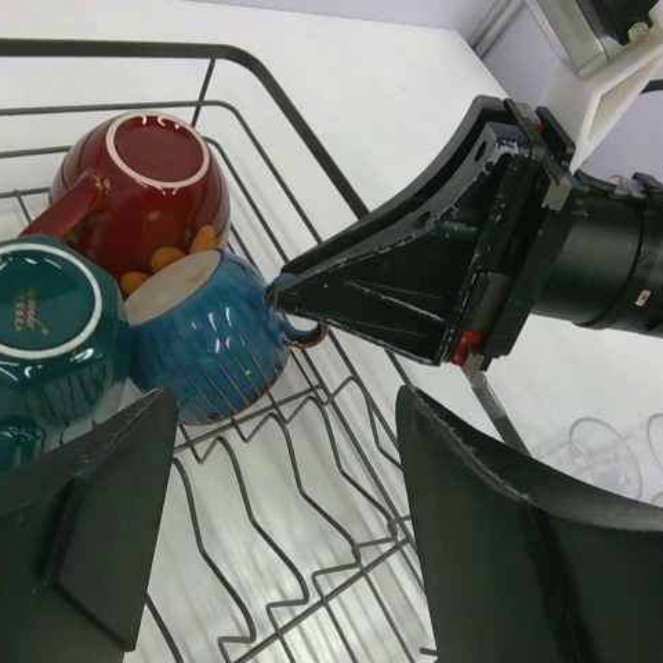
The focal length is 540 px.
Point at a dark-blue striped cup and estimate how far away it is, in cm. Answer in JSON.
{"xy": [210, 341], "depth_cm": 25.0}
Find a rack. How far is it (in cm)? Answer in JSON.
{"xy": [287, 560], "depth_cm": 31.2}
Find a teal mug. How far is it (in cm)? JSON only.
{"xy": [22, 341], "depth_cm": 19.1}
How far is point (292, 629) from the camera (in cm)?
29.8
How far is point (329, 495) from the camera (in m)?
0.34
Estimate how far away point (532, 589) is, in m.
0.07
